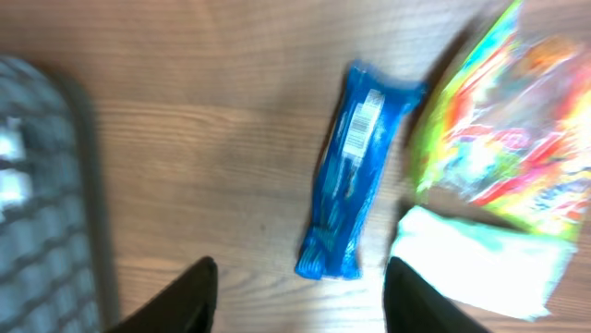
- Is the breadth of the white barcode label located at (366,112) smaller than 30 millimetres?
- yes
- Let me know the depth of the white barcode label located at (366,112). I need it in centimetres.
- 21 centimetres
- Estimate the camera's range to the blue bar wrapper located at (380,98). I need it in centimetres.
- 21 centimetres
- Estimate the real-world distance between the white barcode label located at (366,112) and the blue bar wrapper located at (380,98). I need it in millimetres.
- 14 millimetres
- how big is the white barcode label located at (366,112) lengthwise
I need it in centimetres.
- 5 centimetres
